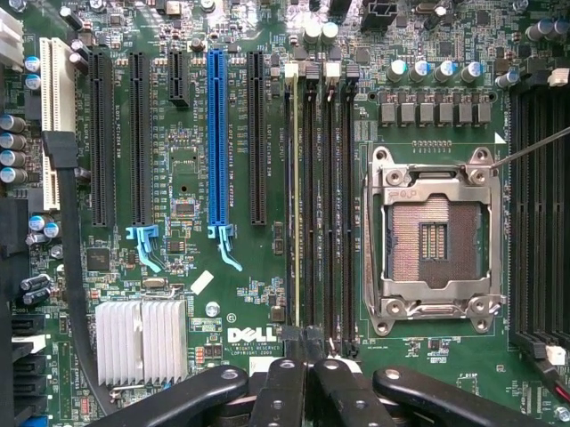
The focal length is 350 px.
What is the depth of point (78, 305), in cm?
18.3
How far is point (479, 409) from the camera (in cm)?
8.4
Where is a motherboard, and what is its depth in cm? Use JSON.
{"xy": [286, 173], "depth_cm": 18.8}
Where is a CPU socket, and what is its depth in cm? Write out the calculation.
Location: (432, 240)
Edge pixels: (431, 165), (435, 319)
Size in the image = sqrt((435 - 431)^2 + (319 - 165)^2) = 154 px
Real size ≈ 8.3 cm
Distance from the camera = focal length * real size / size in the image = 350 * 8.3 / 154 = 18.9 cm
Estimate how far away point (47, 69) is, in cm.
17.1
